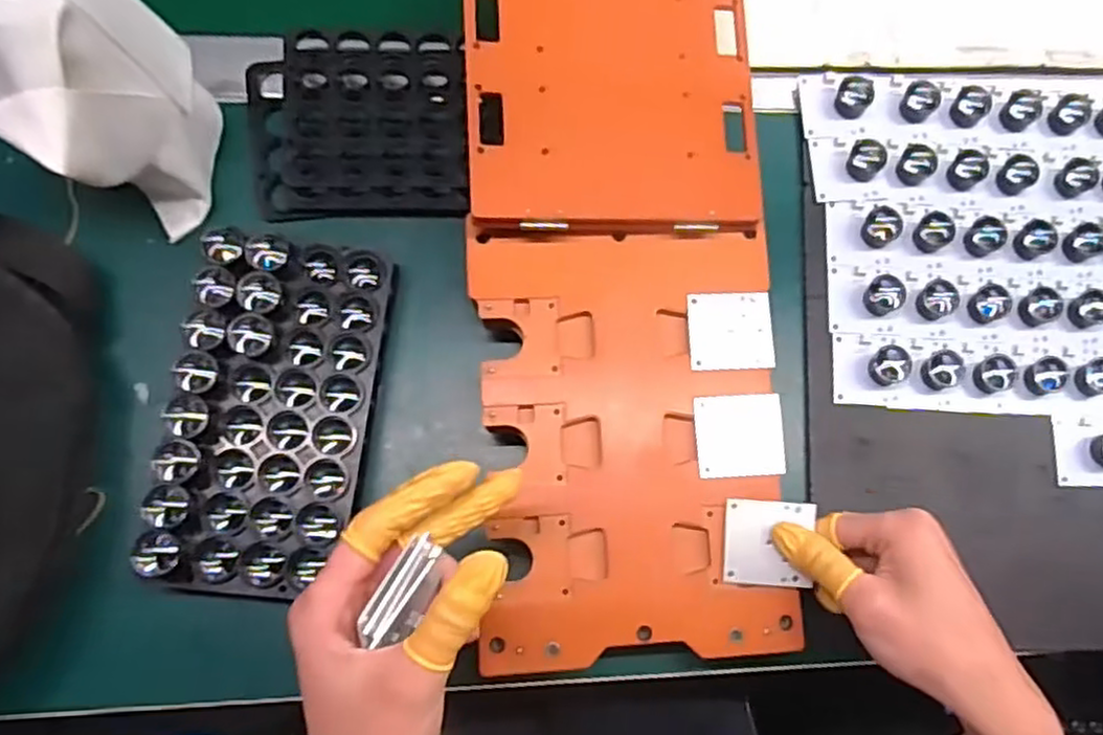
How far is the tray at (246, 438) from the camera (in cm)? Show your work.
Opposite edges: (305, 245), (227, 597)
Actual span ≈ 19.5 cm
Span in pixels = √((305 - 227)² + (597 - 245)²) = 361 px
Focal length ≈ 730 px
Distance from the camera = focal length · actual span / span in pixels = 730 · 19.5 / 361 = 39.4 cm
